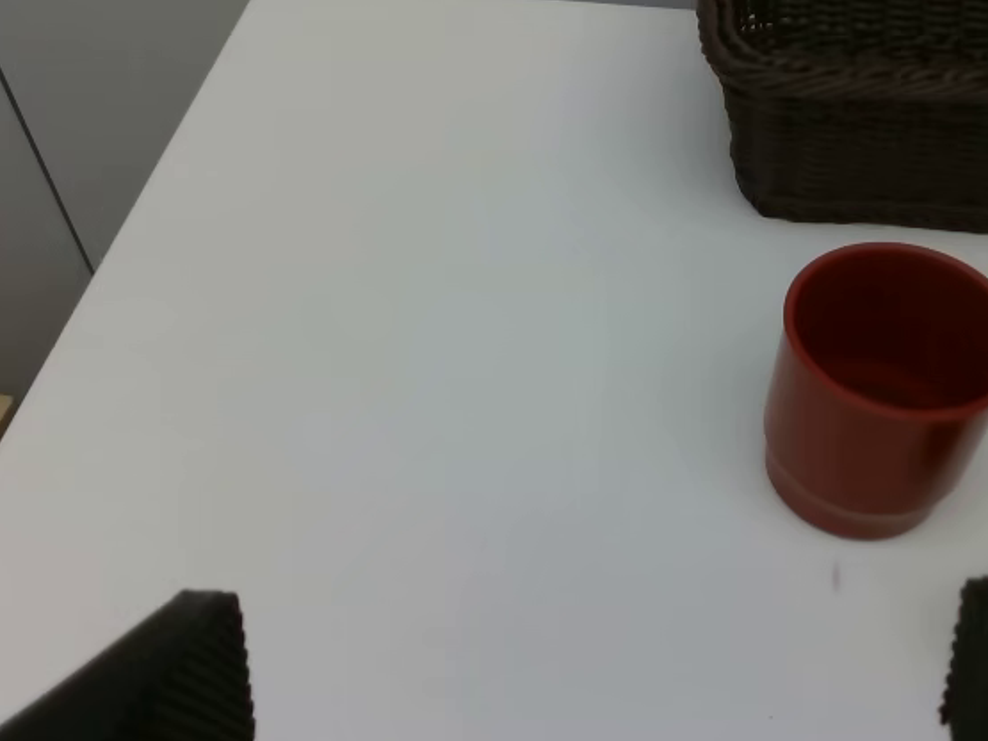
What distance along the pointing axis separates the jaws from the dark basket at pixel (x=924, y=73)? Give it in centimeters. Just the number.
34.1
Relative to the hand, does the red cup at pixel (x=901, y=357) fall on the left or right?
right
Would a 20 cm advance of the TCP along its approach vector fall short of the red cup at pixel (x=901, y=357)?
Yes.
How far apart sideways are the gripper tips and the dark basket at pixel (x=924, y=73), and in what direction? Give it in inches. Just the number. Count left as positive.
-5.5
